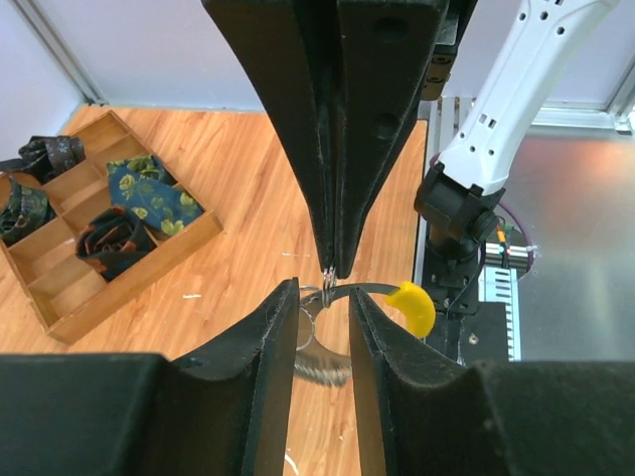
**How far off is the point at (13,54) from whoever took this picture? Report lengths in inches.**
27.9

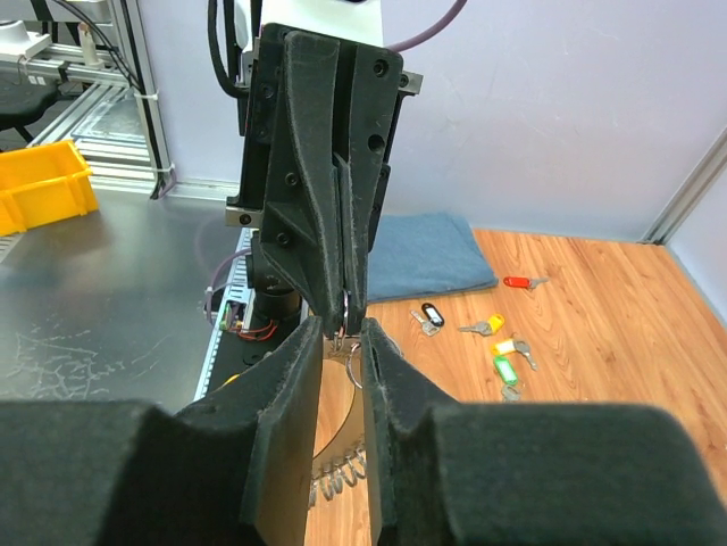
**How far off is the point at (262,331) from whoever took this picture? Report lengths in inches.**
24.4

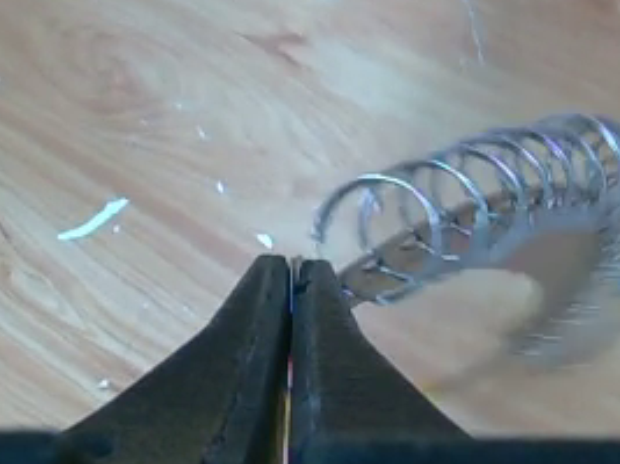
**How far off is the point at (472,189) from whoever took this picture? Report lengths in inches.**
11.4

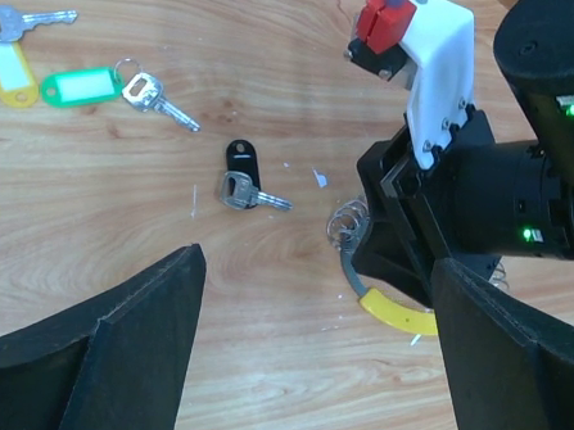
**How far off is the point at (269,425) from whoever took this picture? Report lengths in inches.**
13.1

